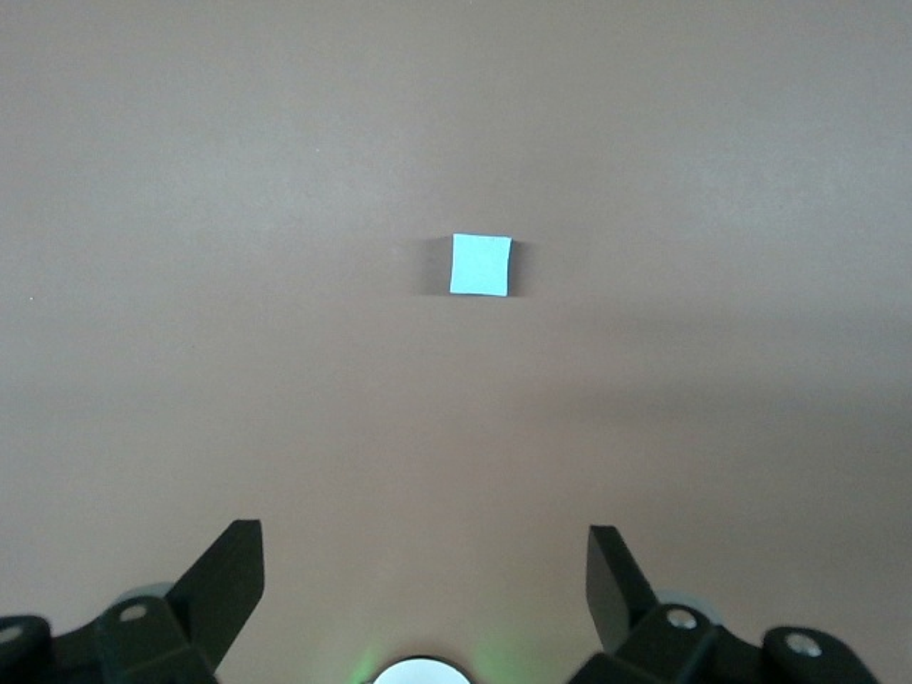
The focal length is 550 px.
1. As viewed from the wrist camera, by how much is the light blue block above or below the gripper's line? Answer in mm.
121 up
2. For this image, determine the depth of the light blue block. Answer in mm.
561
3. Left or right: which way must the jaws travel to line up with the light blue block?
right
